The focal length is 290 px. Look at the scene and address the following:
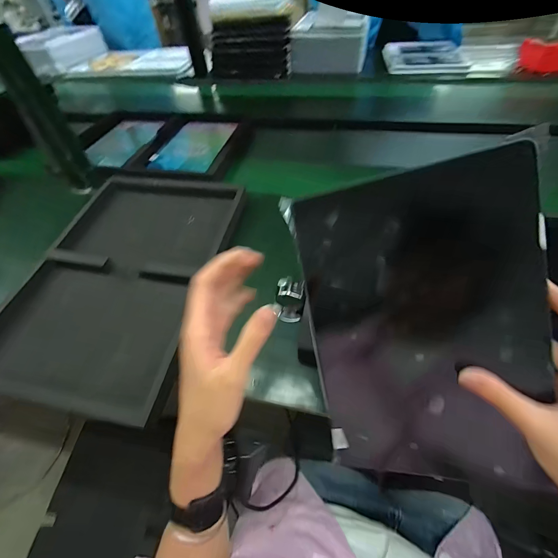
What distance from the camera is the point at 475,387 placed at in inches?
8.28

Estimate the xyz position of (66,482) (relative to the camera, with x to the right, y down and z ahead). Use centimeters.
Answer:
(-48.9, 47.0, 67.2)

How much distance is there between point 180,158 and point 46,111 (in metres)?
0.25

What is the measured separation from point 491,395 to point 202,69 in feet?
4.46

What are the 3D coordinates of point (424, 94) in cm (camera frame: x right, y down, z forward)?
(52.7, -66.7, 105.3)

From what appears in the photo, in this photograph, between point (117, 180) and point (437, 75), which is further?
point (437, 75)

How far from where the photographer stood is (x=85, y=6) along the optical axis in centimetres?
143.8

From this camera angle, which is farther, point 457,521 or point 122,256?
point 122,256

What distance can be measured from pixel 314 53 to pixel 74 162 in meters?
0.92

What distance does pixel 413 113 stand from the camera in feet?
3.57

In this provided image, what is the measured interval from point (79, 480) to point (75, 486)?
16 millimetres

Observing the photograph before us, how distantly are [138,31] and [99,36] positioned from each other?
24.3 centimetres

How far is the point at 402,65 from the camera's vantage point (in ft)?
3.44

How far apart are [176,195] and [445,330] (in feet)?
1.79

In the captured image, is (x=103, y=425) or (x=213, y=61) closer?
(x=103, y=425)

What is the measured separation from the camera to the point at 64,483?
671 millimetres

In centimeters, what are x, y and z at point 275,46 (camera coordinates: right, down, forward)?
(-1.2, -85.3, 106.8)

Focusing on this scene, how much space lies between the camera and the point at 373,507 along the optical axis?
1.335 feet

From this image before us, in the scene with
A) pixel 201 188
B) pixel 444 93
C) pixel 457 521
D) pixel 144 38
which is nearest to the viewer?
pixel 457 521

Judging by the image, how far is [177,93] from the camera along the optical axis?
1518mm

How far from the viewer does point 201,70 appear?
1129 millimetres

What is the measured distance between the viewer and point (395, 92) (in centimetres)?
107.4

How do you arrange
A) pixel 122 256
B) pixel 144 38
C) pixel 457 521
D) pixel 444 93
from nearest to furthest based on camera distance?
pixel 457 521
pixel 122 256
pixel 444 93
pixel 144 38
